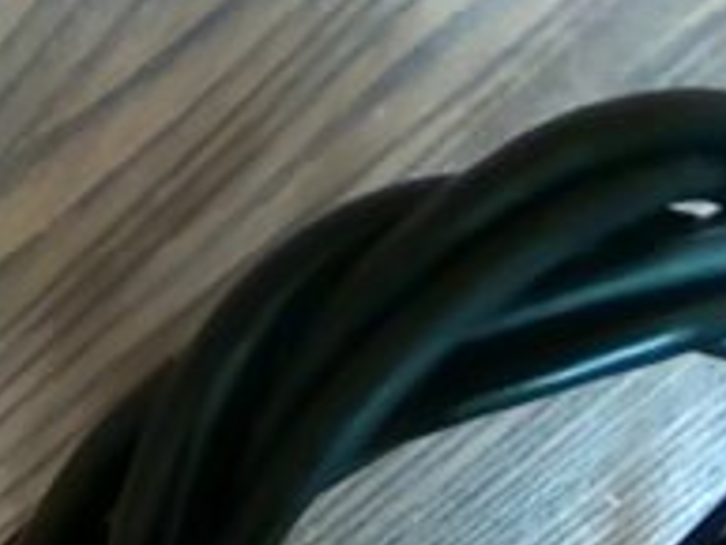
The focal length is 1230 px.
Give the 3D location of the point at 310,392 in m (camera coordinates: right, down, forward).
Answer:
(-0.004, 0.008, 0.081)

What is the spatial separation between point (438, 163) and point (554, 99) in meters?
0.03

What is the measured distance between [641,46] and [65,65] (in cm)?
10.8

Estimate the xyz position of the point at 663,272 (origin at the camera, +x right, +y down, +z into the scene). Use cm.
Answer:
(2.1, 0.0, 9.1)

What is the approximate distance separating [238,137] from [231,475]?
157 mm

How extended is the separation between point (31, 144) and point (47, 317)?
3.5 cm

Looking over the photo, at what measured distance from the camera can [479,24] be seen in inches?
9.09

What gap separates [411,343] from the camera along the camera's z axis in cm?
8.1

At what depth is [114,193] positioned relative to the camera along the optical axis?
0.764 feet

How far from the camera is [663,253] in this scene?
91mm

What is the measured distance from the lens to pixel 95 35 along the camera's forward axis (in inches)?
8.84

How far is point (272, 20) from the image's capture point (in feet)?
0.74

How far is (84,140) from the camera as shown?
23.0 centimetres

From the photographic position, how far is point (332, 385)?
0.08 meters

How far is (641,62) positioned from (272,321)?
0.556ft

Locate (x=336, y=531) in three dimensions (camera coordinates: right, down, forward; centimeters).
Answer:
(-0.6, 5.3, 25.6)

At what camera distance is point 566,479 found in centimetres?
25.7

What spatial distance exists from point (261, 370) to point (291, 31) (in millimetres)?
155
